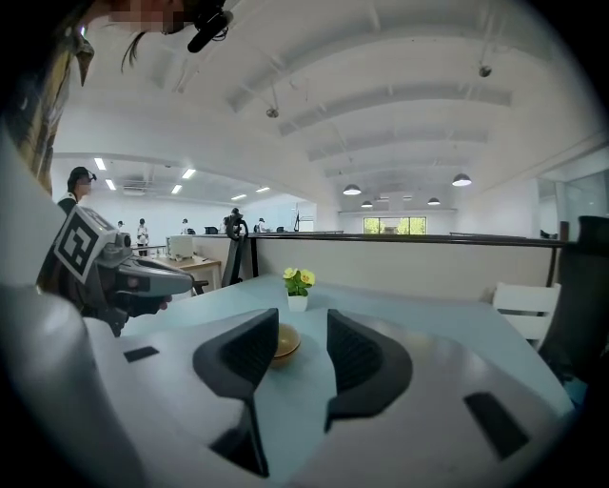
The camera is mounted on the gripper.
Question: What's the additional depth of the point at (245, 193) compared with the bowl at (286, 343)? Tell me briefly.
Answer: Roughly 508 cm farther from the camera.

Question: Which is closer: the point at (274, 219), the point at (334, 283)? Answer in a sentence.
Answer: The point at (334, 283) sits closer.

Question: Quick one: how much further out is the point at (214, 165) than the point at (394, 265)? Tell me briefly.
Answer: 182 cm farther.

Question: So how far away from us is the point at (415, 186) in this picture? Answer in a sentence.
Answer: I'd estimate 444 cm.

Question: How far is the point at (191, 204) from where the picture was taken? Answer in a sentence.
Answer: The camera is 421 cm from the point at (191, 204).

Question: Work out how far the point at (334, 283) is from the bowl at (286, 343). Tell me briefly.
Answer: Approximately 46 cm.

